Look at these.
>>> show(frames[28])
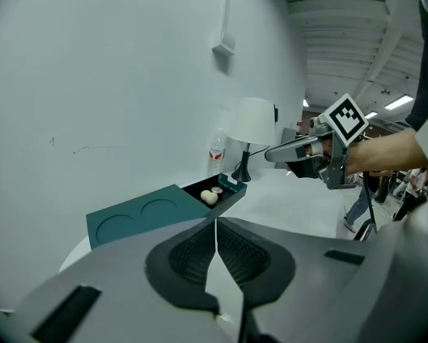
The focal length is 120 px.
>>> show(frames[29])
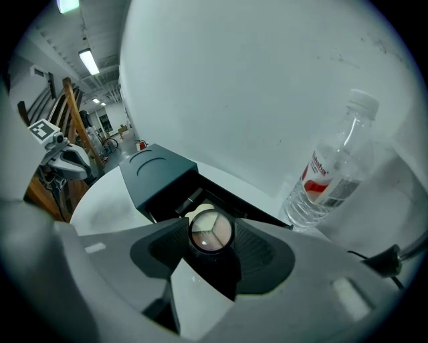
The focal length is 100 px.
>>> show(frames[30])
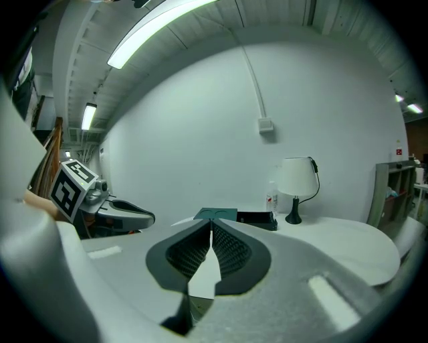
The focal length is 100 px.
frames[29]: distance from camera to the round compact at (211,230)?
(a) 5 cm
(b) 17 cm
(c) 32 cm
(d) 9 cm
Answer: (d) 9 cm
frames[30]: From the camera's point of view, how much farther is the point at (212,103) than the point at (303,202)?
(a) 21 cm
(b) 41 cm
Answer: (a) 21 cm
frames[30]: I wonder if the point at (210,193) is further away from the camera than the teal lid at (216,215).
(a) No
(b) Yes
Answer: (b) Yes
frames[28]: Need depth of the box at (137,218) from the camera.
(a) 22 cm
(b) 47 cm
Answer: (a) 22 cm
